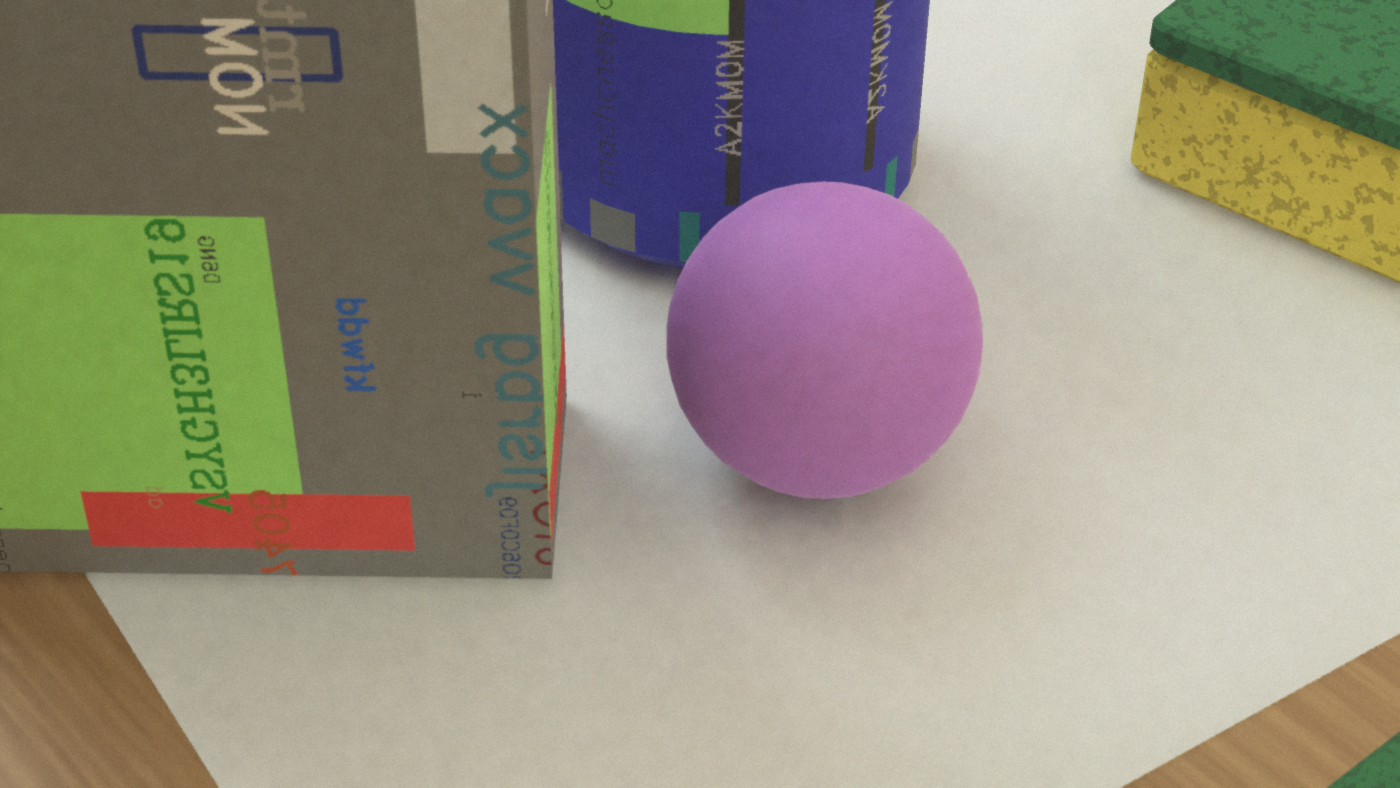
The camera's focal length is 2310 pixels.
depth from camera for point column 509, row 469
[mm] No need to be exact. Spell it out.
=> Three hundred thirteen millimetres
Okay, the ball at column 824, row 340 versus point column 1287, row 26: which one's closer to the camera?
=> The ball at column 824, row 340
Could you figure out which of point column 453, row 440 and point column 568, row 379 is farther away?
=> Point column 568, row 379
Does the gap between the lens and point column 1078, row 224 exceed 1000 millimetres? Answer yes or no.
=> No
